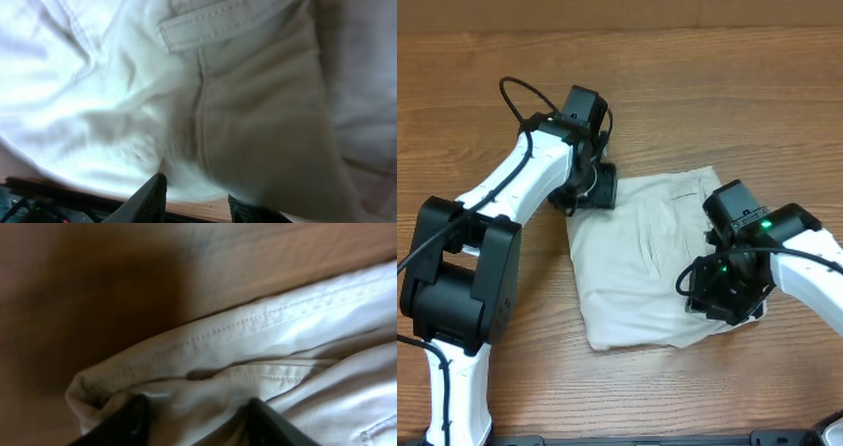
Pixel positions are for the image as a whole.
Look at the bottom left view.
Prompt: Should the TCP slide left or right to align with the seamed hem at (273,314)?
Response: right

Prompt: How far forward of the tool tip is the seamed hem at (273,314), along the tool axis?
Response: 20 millimetres

